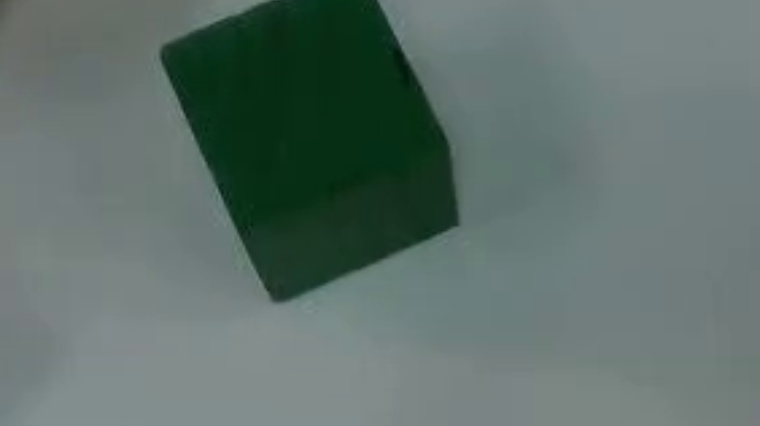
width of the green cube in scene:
1.9 inches
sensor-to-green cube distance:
13.8 inches
